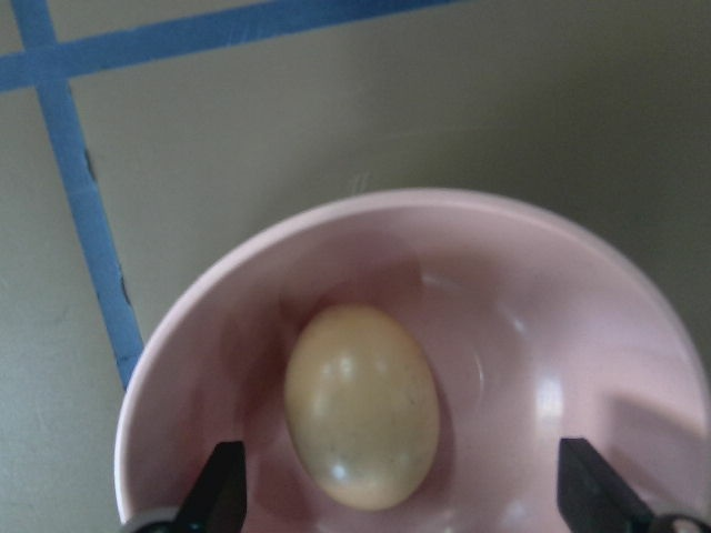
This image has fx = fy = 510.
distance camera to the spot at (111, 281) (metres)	0.16
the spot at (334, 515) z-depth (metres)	0.16
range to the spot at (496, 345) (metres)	0.16
